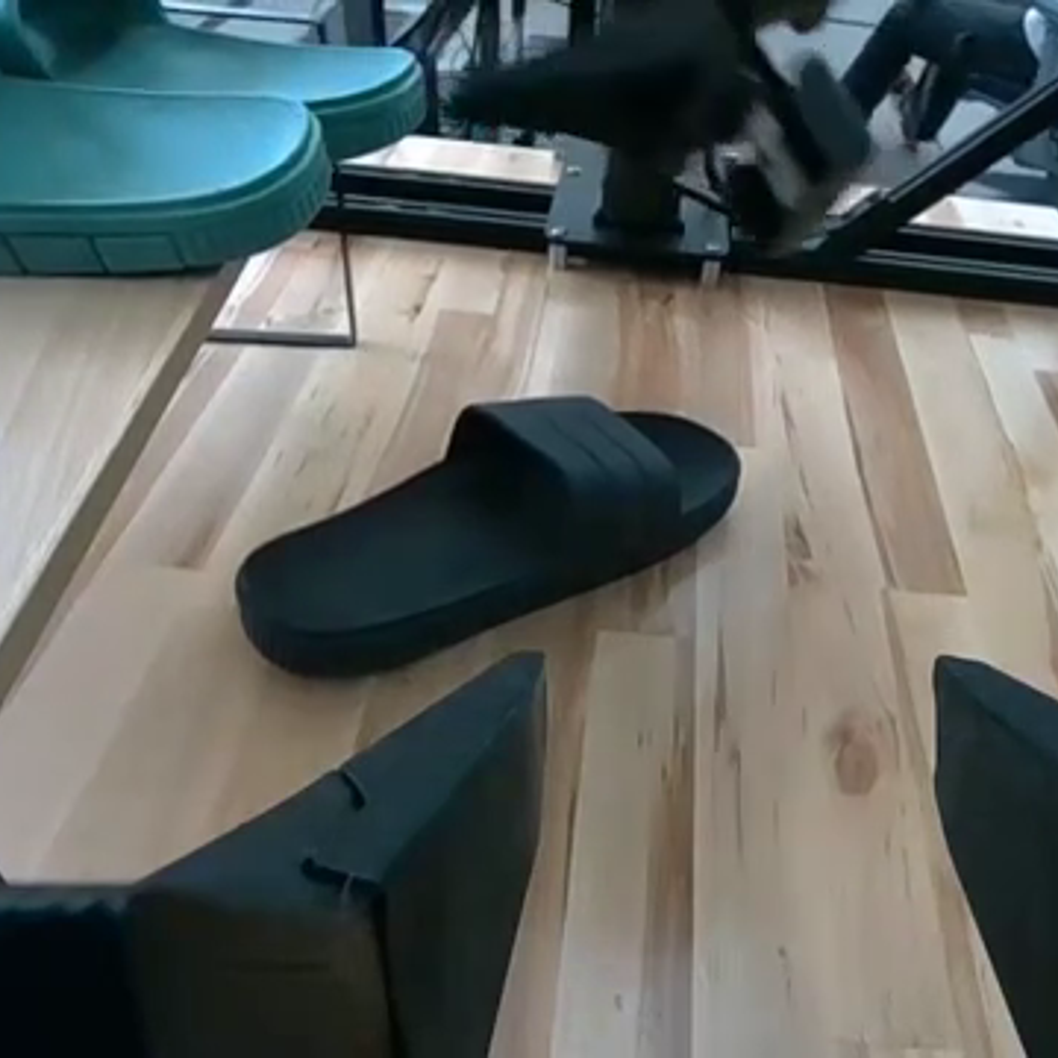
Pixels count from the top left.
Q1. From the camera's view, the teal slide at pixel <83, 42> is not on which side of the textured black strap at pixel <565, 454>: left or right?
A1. Right.

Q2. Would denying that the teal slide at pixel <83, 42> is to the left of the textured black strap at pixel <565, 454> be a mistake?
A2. Yes.

